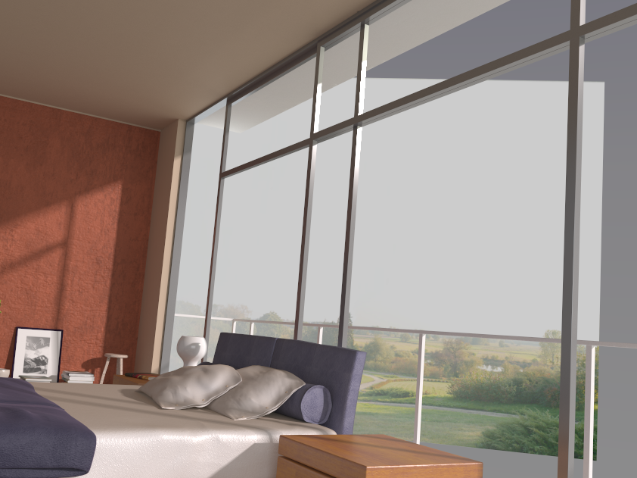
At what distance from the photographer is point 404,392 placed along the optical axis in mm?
22895

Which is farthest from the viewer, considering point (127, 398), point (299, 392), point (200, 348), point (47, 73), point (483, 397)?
point (483, 397)

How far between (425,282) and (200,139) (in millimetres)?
9846

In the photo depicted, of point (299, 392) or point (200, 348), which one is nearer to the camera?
point (299, 392)

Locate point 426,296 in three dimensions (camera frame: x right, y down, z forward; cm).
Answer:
(371, 198, 2328)

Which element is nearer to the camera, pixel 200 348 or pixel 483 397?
pixel 200 348

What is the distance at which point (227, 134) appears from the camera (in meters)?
6.36

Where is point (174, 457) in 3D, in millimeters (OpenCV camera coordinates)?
(-585, 885, 2703)

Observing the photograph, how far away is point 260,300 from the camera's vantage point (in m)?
24.0

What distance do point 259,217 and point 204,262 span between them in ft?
8.48

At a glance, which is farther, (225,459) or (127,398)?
(127,398)

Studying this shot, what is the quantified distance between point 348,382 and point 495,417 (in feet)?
67.6

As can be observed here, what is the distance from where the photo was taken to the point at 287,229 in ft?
79.5

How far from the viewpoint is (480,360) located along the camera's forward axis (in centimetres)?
2274

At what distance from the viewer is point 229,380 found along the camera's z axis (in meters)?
3.54

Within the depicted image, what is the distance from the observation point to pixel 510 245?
76.0 feet

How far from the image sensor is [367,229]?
23873 mm

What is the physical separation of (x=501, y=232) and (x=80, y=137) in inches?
724

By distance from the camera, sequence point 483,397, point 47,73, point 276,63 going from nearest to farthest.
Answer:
point 276,63
point 47,73
point 483,397

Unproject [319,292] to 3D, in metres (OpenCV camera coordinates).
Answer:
(0.04, 1.90, 23.75)

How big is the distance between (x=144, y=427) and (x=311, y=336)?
21022mm

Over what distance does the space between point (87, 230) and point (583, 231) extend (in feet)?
63.9

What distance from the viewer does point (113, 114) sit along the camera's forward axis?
720cm
